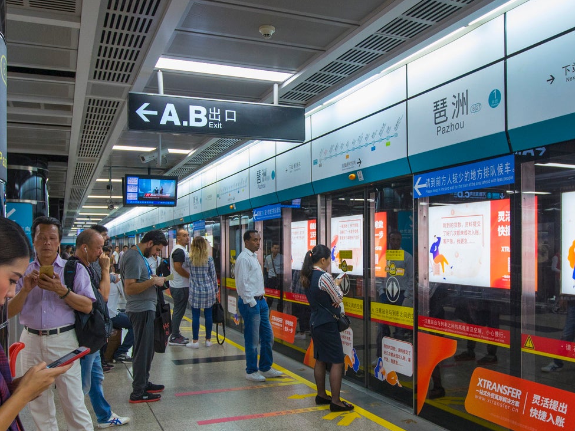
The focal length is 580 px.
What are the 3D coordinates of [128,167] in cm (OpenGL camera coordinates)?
(-367, 108, -1479)

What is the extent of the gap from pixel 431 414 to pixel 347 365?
1.91 meters

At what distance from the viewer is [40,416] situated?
3.89 meters

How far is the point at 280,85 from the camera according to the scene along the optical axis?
678cm

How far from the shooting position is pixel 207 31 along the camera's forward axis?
17.6 feet

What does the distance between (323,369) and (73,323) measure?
2.62 m

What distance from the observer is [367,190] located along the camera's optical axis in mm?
6475

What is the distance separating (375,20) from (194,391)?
427cm

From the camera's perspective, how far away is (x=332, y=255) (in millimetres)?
7494

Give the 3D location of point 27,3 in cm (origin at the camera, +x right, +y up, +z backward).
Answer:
(-190, 157, -490)

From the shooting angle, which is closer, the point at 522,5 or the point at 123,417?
the point at 522,5

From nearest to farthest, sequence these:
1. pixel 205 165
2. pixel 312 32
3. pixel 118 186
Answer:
pixel 312 32, pixel 205 165, pixel 118 186

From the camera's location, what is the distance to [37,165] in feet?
44.8

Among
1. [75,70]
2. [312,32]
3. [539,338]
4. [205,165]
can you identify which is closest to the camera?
[539,338]

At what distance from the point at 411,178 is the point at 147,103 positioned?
8.50 feet

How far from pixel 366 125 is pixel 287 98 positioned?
123 centimetres

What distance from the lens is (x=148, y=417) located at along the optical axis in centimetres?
554

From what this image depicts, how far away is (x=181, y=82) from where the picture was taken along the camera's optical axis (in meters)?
7.00

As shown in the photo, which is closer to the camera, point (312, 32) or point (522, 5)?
point (522, 5)

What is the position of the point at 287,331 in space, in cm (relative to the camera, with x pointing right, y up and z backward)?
(3, -179, -892)

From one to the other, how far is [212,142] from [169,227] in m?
8.14

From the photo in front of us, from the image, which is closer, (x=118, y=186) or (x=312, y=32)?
(x=312, y=32)

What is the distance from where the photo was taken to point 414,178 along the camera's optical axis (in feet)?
18.2
